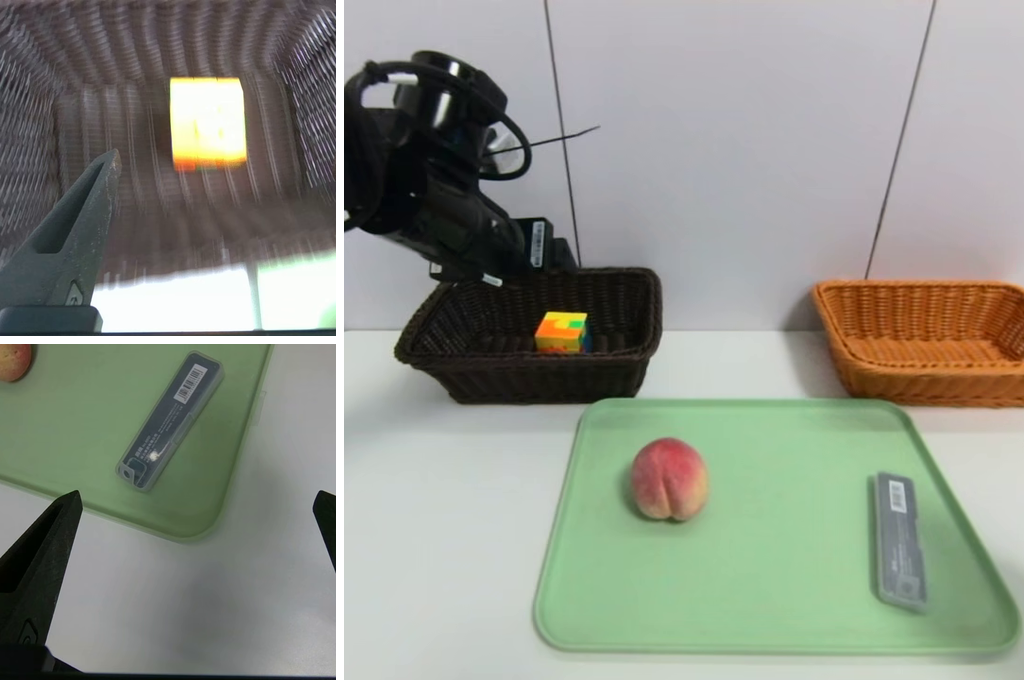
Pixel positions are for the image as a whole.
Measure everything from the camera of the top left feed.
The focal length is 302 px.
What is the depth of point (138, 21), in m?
0.247
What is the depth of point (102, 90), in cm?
29.8
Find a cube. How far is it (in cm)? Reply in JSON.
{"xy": [207, 122], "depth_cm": 24.0}
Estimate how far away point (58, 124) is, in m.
0.287
